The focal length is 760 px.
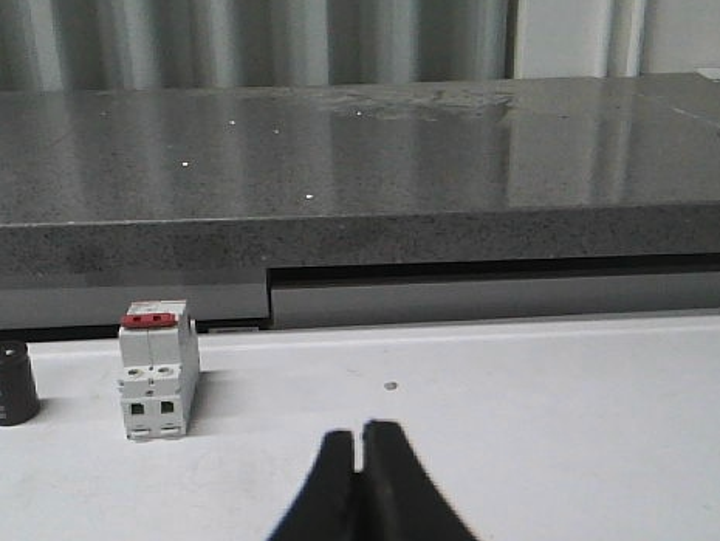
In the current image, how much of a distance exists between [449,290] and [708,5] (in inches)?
29.83

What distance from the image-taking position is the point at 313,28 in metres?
1.05

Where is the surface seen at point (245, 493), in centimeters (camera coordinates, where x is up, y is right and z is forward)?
(-12.1, -6.2, 41.2)

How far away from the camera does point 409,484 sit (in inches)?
3.66

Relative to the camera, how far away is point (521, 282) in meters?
0.60

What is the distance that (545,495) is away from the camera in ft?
1.34

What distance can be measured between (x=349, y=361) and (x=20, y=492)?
8.87 inches

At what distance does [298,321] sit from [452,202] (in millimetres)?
151

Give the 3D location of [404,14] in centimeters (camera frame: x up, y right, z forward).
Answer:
(34.3, 6.0, 103.2)

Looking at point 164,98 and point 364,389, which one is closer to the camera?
point 364,389

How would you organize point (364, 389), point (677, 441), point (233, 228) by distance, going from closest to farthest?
point (677, 441) → point (364, 389) → point (233, 228)

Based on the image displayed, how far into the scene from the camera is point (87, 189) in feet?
2.02

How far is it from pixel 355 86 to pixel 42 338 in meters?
0.63

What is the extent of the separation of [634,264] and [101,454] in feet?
1.39

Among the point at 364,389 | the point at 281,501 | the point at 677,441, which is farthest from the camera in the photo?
the point at 364,389

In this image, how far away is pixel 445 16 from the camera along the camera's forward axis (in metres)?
1.06

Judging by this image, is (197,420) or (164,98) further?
(164,98)

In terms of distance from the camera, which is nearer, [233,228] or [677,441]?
[677,441]

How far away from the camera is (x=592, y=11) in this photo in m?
1.07

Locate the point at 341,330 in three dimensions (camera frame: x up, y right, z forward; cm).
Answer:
(-4.7, -1.4, 59.1)

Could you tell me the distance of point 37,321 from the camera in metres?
0.57

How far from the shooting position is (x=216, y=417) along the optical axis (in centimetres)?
48.0

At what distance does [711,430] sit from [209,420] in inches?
12.02
